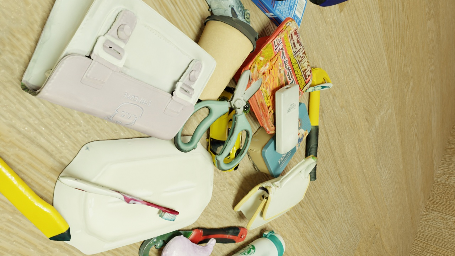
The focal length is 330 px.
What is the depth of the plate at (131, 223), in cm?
48.9
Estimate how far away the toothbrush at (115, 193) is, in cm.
43.2
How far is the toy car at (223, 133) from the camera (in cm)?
57.4
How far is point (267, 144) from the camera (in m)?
0.682
